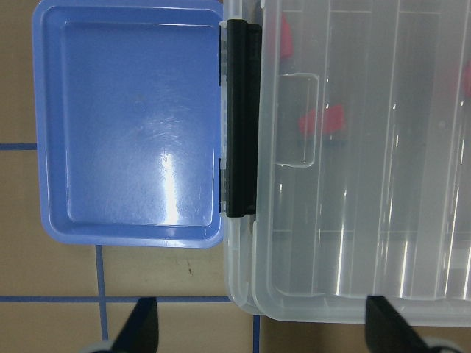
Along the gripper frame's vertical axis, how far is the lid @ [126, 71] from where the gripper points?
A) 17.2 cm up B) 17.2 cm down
A
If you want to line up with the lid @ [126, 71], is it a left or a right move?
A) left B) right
A
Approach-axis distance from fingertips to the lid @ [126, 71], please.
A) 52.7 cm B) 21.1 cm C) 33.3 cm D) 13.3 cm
C
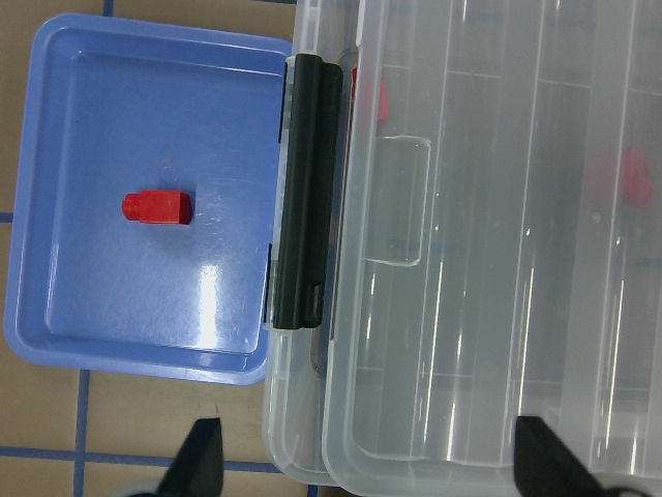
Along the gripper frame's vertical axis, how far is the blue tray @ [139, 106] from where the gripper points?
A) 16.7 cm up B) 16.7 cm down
A
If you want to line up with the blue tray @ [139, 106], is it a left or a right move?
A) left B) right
A
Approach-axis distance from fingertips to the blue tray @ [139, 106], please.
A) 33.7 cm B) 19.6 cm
A
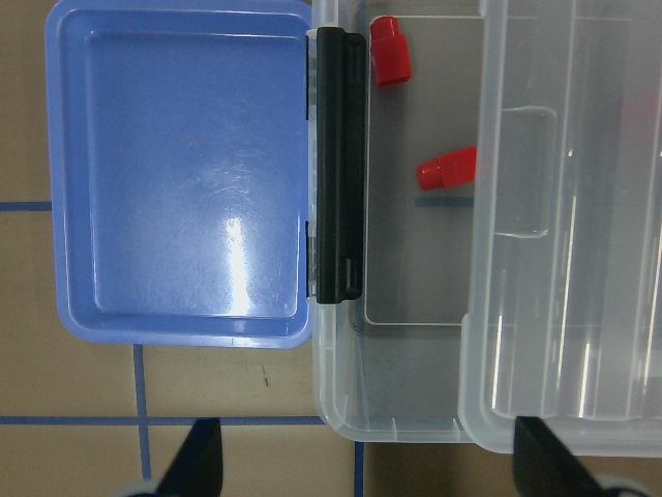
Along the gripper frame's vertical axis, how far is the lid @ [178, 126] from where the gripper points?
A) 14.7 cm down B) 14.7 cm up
B
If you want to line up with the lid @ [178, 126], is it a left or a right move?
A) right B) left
B
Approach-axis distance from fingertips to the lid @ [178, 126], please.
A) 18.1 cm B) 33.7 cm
B
